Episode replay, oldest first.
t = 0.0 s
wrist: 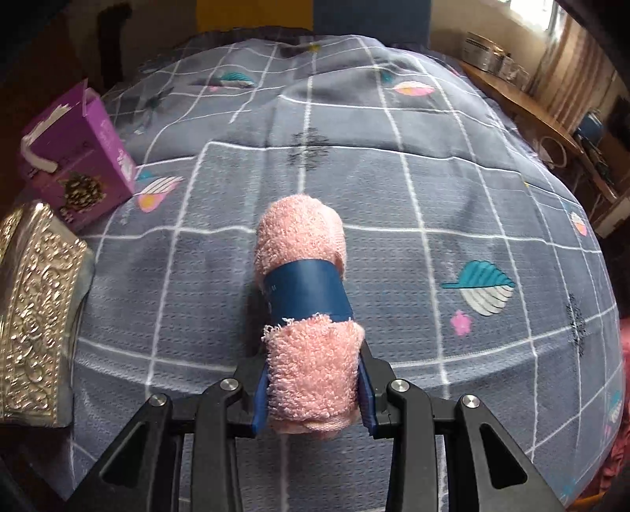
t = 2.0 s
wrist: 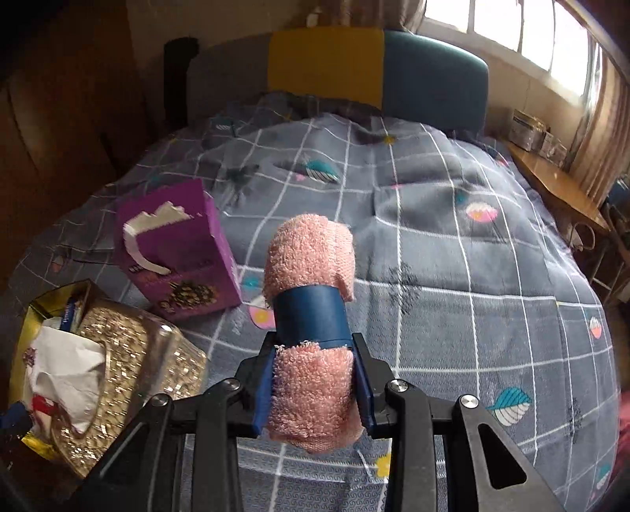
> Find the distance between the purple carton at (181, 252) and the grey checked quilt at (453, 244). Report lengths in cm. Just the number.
36.1
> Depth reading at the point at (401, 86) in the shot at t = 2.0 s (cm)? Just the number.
55.4
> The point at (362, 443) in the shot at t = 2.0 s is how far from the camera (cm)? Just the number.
18.9
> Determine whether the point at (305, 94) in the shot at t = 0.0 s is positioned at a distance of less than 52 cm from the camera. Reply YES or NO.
YES
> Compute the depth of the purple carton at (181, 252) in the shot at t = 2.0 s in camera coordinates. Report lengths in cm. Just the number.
18.6
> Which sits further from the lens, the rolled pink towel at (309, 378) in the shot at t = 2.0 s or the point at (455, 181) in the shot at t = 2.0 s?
point at (455, 181) in the shot at t = 2.0 s
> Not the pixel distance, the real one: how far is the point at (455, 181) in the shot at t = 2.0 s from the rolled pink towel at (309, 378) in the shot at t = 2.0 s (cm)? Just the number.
44.3
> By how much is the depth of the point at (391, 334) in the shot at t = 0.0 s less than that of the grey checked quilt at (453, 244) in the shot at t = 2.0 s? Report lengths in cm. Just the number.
17.5
